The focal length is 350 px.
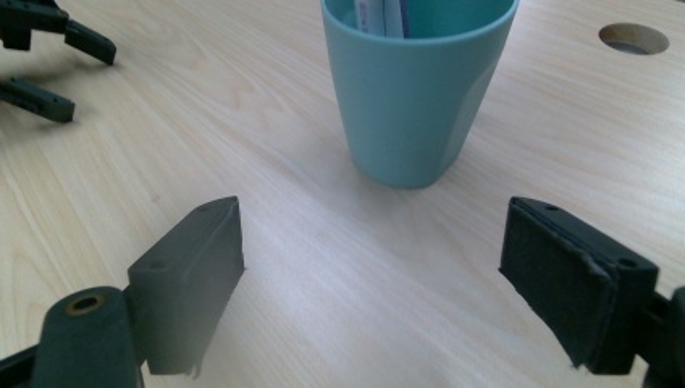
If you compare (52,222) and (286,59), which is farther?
(286,59)

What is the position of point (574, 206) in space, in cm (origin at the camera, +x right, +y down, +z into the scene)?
(13.3, 0.7, 20.0)

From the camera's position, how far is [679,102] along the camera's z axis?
24.3cm

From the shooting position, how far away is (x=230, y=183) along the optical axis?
230 mm

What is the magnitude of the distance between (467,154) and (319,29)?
0.20 m

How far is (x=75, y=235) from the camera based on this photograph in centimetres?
21.4

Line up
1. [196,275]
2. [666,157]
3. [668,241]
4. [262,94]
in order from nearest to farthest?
[196,275], [668,241], [666,157], [262,94]

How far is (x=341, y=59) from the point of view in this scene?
0.16m

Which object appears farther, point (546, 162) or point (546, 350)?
point (546, 162)

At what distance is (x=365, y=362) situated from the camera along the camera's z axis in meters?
0.16

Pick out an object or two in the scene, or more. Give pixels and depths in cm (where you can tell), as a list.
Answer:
- tube (386, 16)
- cup (416, 86): 14.7 cm

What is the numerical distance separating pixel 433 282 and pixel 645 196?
0.447 ft

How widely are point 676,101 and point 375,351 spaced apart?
0.886ft

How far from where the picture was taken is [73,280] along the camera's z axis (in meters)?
0.20

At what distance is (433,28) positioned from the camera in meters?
0.20

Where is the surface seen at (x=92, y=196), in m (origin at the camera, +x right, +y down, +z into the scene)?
(-0.167, 0.002, 0.233)

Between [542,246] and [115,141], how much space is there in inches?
11.45

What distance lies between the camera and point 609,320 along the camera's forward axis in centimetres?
6.6
